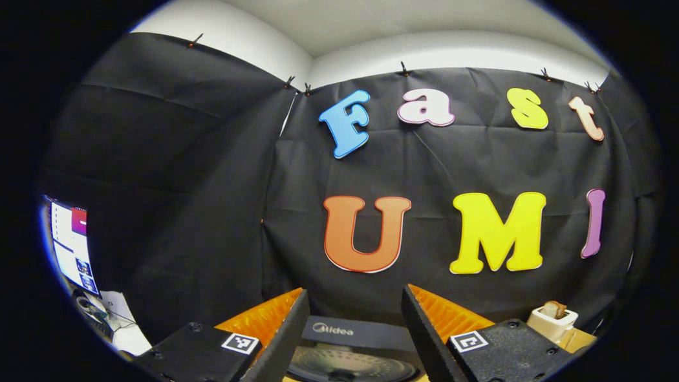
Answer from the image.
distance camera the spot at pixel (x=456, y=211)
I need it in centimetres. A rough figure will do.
55
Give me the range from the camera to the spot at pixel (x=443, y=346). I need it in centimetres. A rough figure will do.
5
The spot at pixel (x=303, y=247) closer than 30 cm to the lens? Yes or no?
No
